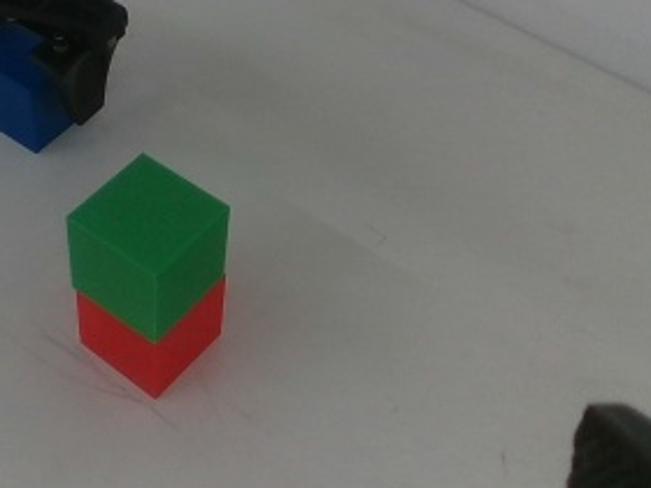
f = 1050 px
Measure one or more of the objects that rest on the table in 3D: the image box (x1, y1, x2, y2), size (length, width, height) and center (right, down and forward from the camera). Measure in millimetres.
- red cube: [77, 277, 226, 397], [68, 37, 38], [-82, 50, 496] mm

